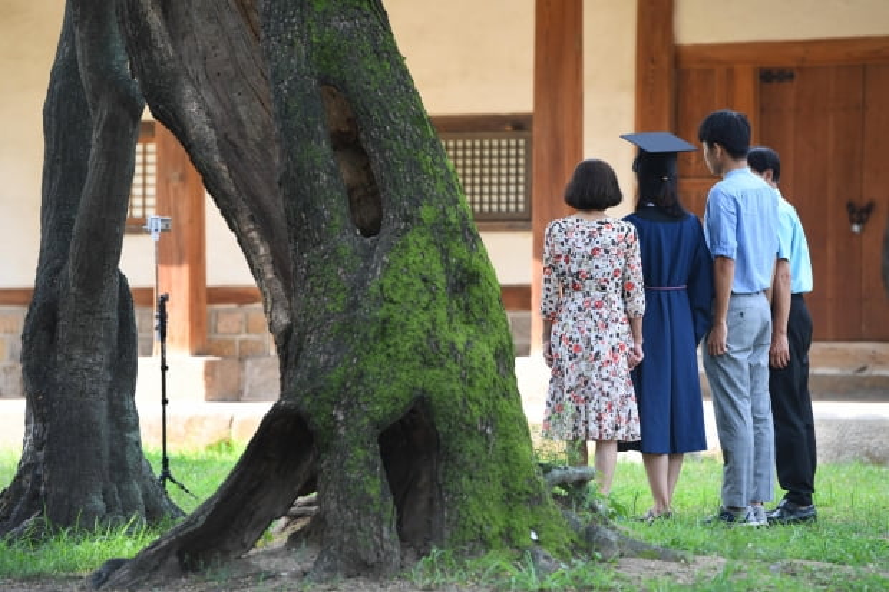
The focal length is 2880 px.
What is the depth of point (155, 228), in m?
16.279
